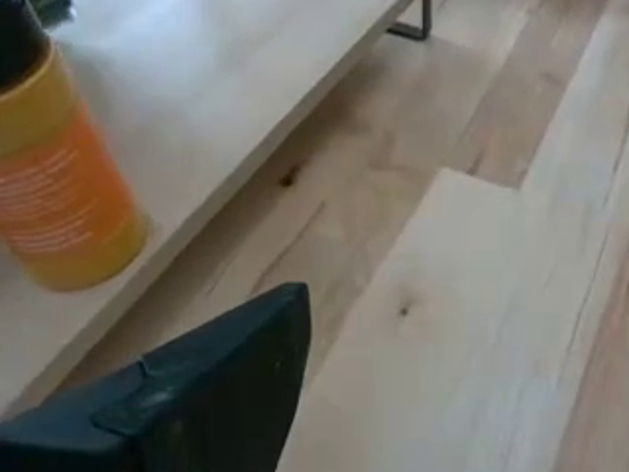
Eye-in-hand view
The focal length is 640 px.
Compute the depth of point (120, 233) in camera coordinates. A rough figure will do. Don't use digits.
Two hundred fifty-five millimetres

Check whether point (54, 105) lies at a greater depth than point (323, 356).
No

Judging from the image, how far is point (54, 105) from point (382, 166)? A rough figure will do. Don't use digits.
One hundred seventy-four millimetres

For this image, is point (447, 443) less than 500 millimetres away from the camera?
Yes

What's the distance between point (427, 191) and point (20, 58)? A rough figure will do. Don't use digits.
One hundred ninety-three millimetres

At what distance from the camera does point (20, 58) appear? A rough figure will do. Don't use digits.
One hundred ninety-four millimetres

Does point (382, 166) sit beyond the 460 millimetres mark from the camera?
No

